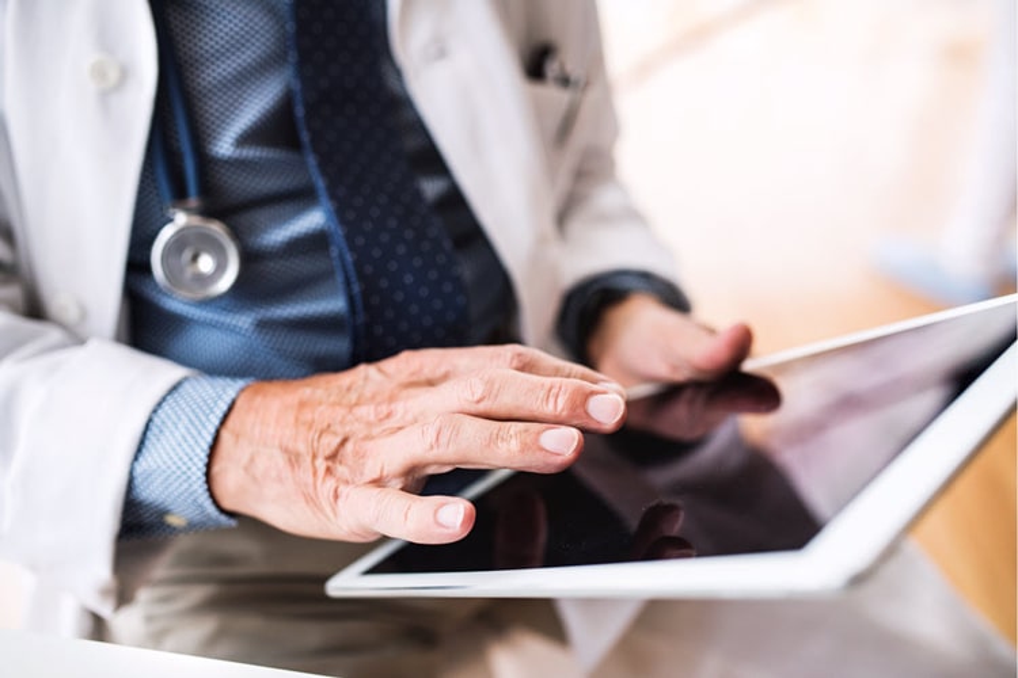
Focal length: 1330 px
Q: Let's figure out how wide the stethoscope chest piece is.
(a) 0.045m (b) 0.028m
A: (a) 0.045m
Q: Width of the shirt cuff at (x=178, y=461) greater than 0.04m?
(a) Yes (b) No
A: (a) Yes
